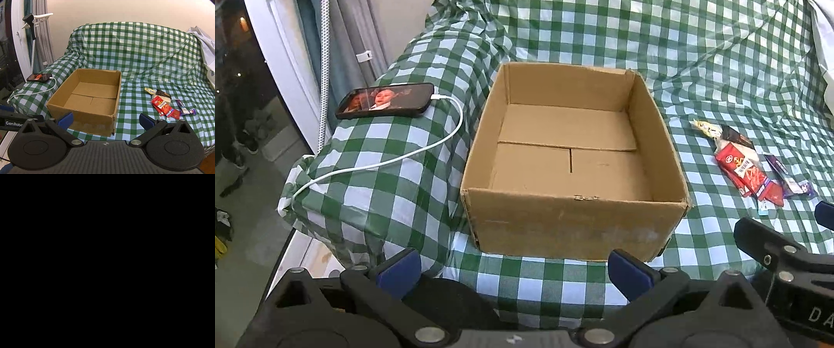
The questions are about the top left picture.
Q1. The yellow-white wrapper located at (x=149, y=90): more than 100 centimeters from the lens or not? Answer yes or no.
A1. No.

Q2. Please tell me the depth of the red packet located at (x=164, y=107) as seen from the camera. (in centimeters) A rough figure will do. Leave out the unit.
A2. 46

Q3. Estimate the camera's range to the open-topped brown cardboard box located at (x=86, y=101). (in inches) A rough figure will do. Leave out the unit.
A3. 20

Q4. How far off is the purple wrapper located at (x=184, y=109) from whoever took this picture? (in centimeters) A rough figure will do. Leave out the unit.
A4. 42

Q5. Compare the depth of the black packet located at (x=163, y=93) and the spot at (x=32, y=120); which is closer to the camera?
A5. spot at (x=32, y=120)

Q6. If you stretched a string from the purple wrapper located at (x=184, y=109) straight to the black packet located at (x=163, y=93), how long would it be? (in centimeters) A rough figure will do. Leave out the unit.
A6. 17

